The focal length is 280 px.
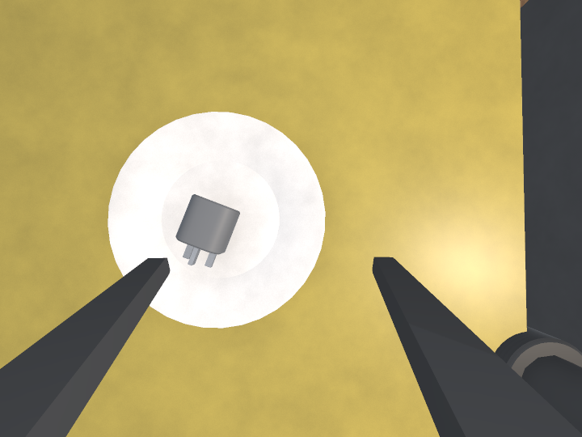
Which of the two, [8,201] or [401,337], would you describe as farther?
[8,201]

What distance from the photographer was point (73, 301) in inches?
10.74

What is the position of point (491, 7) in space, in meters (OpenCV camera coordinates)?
(0.211, -0.221, 0.294)

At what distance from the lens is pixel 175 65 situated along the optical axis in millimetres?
285

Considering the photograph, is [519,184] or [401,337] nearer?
[401,337]

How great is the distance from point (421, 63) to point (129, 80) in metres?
0.300

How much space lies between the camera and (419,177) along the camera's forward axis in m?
0.285

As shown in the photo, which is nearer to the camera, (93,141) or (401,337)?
(401,337)

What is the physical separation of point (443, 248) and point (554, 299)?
0.349 m

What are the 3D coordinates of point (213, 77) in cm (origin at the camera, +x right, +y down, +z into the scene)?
(-7.9, -14.4, 28.5)

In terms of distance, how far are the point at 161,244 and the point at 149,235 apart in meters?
0.014

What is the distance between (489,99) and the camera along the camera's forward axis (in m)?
0.290

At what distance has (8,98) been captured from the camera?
280mm

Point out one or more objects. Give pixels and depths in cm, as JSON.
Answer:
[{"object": "plate", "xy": [235, 180], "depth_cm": 27.7}, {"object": "plug", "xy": [206, 228], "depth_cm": 23.5}]

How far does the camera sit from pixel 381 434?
0.896 feet

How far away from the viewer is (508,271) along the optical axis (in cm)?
28.2

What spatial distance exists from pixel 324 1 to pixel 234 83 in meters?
0.128

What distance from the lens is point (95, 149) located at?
11.00 inches
